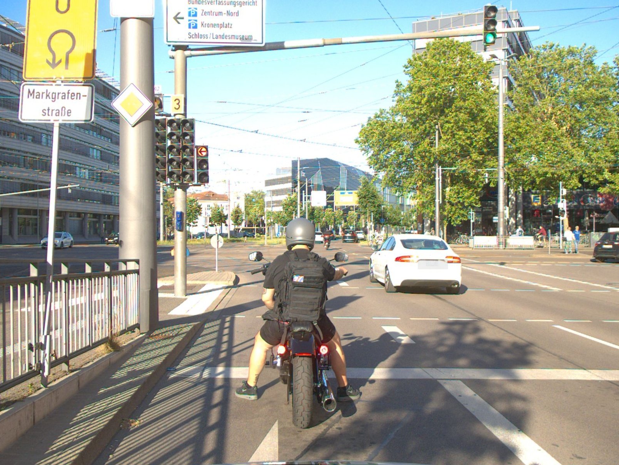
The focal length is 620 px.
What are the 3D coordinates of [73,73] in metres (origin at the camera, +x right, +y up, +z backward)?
(-1.96, 1.26, -5.13)

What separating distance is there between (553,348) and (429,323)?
2.43 m

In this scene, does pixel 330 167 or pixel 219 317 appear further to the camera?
pixel 330 167

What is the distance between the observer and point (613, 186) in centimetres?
4827

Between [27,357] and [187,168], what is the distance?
30.0 ft

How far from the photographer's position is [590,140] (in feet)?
201

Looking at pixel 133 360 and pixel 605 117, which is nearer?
pixel 133 360

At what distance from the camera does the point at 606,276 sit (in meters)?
22.0

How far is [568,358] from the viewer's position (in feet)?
25.8

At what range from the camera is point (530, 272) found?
23540mm

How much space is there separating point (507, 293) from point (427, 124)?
156ft

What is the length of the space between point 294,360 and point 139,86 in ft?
17.4

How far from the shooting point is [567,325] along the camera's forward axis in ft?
34.6

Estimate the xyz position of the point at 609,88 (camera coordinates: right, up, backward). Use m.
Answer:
(30.59, 13.98, -64.29)

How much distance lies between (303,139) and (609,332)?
2128 centimetres

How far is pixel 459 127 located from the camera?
201ft

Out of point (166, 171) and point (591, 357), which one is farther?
point (166, 171)

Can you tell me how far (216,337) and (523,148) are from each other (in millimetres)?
57753

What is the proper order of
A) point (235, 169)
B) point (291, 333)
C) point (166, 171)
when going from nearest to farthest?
point (291, 333), point (166, 171), point (235, 169)

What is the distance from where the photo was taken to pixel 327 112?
26889 mm

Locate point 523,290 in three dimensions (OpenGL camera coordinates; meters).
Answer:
(5.71, -1.48, -16.86)

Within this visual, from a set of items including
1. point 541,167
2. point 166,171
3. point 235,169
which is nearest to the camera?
point 166,171

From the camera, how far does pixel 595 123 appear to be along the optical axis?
63001mm
